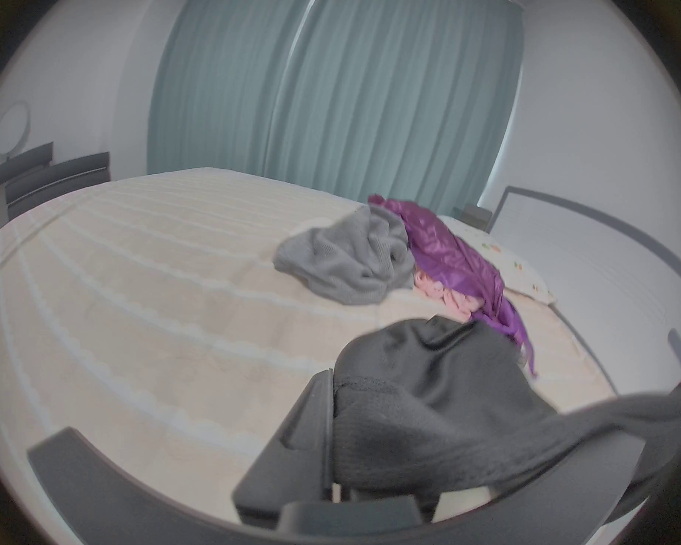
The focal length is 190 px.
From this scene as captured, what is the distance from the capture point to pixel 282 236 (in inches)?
14.70

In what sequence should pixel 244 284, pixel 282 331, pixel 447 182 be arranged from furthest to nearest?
pixel 447 182 → pixel 244 284 → pixel 282 331

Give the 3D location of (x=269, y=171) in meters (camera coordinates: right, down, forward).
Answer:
(-0.555, -0.796, 1.358)

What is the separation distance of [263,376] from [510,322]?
1.319 feet

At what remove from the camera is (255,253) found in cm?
29.5

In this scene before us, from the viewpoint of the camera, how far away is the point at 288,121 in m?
1.162

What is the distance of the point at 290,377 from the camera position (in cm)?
14.7

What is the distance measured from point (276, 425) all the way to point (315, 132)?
5.107ft

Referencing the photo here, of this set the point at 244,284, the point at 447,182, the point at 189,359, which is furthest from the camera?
the point at 447,182

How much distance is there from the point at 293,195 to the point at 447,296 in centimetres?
68.7

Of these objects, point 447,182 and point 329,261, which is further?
point 447,182

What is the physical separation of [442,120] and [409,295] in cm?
145.7

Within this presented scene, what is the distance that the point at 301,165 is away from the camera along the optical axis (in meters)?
1.316

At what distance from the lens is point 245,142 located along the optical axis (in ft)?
4.127

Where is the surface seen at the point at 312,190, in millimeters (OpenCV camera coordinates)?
(-160, -465, 1037)

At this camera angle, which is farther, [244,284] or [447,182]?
[447,182]

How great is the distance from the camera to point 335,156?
4.133 feet

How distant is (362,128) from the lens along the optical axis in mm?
1144

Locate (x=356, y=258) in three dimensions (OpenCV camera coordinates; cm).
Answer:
(2.1, -1.9, 24.9)

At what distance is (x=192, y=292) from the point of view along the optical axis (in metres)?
0.187

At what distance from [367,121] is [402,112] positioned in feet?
0.836

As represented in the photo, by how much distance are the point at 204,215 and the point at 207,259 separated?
19.9 centimetres

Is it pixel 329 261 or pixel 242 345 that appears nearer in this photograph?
pixel 242 345
